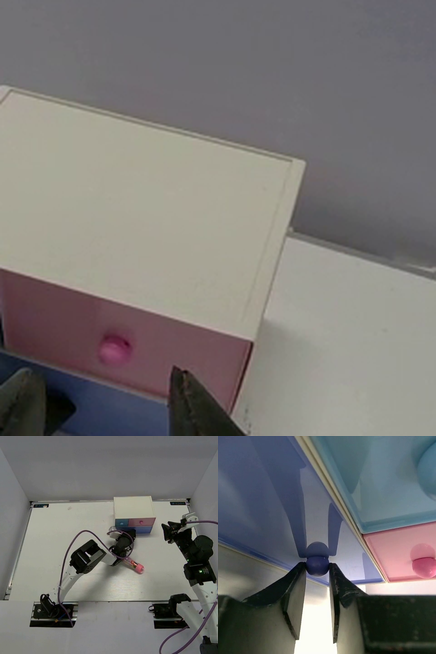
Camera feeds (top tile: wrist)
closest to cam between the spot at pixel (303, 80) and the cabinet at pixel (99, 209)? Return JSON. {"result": "cabinet at pixel (99, 209)"}
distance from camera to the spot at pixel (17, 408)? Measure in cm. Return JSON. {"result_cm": 12}
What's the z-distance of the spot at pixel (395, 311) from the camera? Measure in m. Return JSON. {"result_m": 0.64}
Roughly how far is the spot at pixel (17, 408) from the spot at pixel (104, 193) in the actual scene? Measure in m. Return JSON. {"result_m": 0.34}
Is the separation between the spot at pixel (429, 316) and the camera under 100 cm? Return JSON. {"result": true}
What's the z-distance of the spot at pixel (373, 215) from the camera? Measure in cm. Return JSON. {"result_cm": 70}
